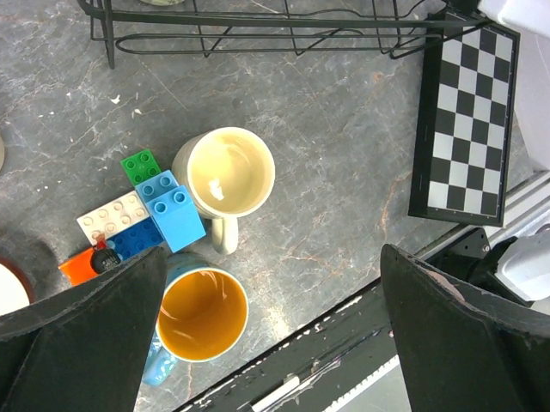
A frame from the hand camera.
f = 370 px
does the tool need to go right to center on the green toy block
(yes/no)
No.
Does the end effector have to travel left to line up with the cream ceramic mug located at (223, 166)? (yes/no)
Yes.
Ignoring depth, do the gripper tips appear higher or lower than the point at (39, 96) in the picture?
Lower.
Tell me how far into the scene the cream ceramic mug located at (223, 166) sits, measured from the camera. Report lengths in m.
0.45
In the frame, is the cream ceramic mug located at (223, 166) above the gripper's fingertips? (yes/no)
Yes.
